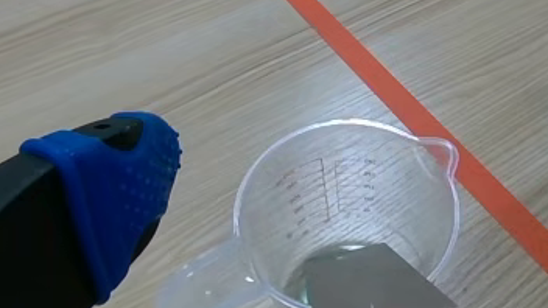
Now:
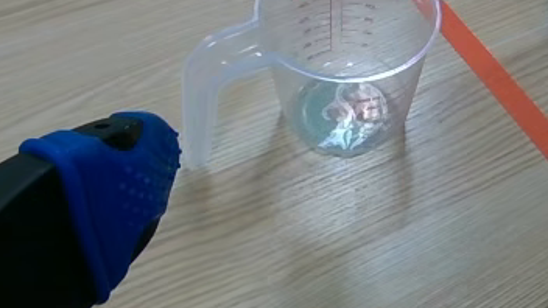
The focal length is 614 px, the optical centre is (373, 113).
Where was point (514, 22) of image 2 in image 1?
[529, 146]
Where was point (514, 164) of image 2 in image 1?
out of view
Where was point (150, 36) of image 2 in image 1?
hidden
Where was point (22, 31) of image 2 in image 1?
out of view
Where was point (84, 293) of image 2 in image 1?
on the gripper
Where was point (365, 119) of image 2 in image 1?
out of view
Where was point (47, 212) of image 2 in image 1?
on the gripper
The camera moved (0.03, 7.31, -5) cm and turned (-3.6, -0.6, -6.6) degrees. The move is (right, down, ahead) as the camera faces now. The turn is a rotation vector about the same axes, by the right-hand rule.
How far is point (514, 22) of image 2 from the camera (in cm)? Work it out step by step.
Same point in image 1: (529, 146)
Lens distortion: small
Without the rotation = (529, 146) rotated by (3.6, 0.6, 6.6) degrees = (533, 126)
Parallax in y = 126 − 22 = 104 px
Pixels from centre = 126 − 113 = 13 px
Depth = (focal length × move down − pixels from centre × move ahead) ÷ parallax = (614 × 7.31 − 13 × (-5)) ÷ 104 = (4488.34 − (-65)) ÷ 104 = 4553.34 ÷ 104 = 43.8 cm
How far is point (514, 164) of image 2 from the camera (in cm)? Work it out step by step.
Same point in image 1: out of view, so can't triangulate
Estimated depth ≈ 36.3 cm
